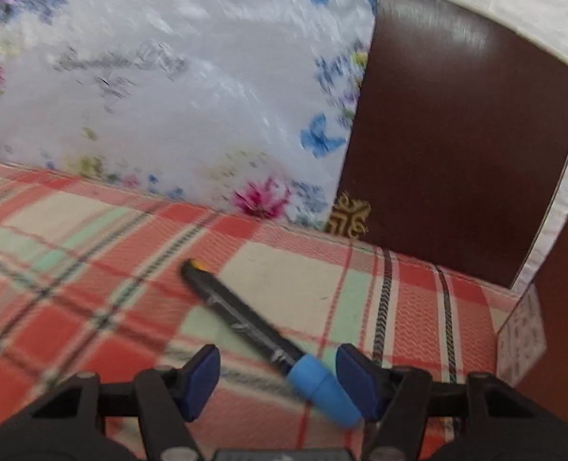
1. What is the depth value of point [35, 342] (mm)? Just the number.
142
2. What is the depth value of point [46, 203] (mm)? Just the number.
263
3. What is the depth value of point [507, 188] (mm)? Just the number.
268
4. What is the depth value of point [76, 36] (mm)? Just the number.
283
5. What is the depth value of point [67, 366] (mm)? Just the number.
137
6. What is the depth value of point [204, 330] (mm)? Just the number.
180
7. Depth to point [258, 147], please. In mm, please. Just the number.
302
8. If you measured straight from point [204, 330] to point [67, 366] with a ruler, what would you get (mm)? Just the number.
77
